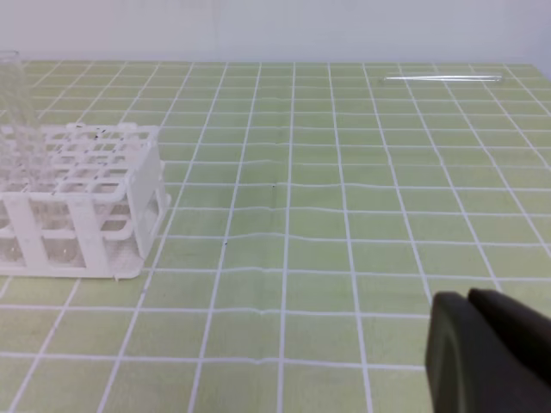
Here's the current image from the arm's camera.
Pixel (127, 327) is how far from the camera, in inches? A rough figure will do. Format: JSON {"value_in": 13}
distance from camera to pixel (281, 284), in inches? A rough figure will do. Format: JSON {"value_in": 14}
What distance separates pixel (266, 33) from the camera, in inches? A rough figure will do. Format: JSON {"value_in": 29}
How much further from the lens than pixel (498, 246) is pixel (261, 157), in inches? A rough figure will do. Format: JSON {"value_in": 5}
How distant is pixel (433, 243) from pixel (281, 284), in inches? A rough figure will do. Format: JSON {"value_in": 5}
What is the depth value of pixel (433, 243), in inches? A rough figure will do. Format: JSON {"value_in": 15}
